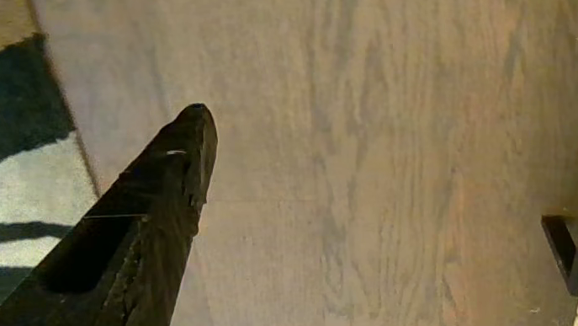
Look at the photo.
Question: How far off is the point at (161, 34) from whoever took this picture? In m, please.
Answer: 0.47 meters.

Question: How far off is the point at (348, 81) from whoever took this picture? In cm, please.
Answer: It's roughly 47 centimeters from the lens.

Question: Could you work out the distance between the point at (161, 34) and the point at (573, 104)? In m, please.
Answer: Around 0.36 meters, point to point.

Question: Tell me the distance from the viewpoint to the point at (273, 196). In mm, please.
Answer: It's roughly 535 millimeters from the lens.

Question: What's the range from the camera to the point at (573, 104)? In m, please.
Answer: It's 0.45 meters away.

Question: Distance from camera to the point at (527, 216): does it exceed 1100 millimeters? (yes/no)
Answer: No.

